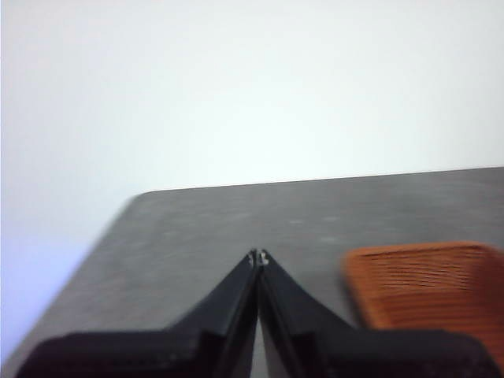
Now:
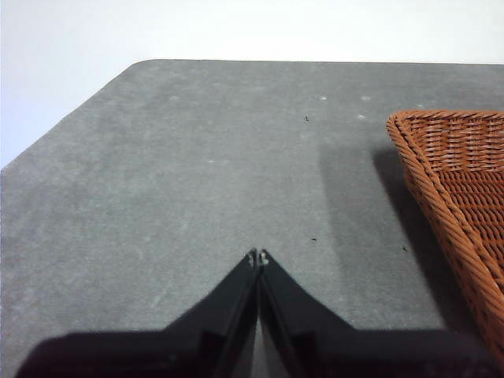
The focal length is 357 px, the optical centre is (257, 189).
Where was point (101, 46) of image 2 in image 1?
[103, 187]
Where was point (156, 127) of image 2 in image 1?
[156, 268]
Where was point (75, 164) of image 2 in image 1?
[89, 317]
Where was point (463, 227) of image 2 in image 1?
hidden
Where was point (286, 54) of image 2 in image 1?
[262, 178]
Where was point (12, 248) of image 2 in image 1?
out of view
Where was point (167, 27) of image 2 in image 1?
[160, 167]
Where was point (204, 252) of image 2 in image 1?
out of view
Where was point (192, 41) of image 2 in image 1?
[182, 175]
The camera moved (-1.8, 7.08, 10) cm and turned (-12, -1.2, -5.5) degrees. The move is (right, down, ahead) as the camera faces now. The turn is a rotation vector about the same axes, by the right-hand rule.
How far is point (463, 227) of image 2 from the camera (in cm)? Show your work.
Same point in image 1: hidden, so can't triangulate
Depth by eye: about 22.9 cm
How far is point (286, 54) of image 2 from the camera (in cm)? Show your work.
Same point in image 1: (262, 178)
Lens distortion: small
With the camera's turn undone = (262, 178) rotated by (12, 1.2, 5.5) degrees = (274, 103)
Disparity in y = 103 - 54 = 49 px
Pixels from centre = 103 - 189 = -86 px
Depth = (focal length * move down - pixels from centre * move ahead) / disparity = (357 * 7.08 - (-86) * 10) / 49 = (2527.56 - (-860)) / 49 = 3387.56 / 49 = 69.1 cm
